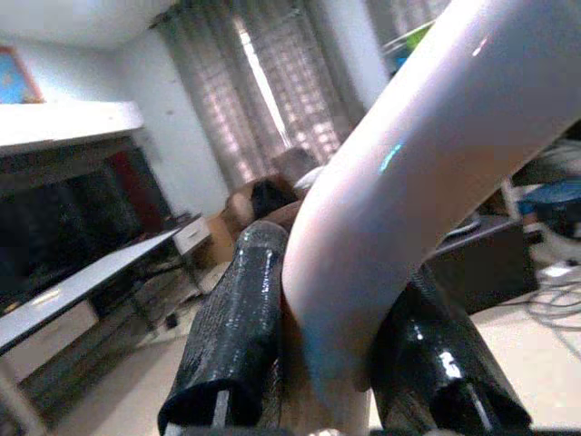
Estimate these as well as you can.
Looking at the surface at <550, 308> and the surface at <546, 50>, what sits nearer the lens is the surface at <546, 50>.
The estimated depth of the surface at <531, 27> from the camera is 7.4 cm.
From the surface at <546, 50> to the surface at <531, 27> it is 0.6 cm.
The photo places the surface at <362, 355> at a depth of 6.6 cm.
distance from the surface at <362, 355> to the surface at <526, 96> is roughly 6.5 cm
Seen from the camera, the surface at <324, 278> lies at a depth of 6.1 cm.
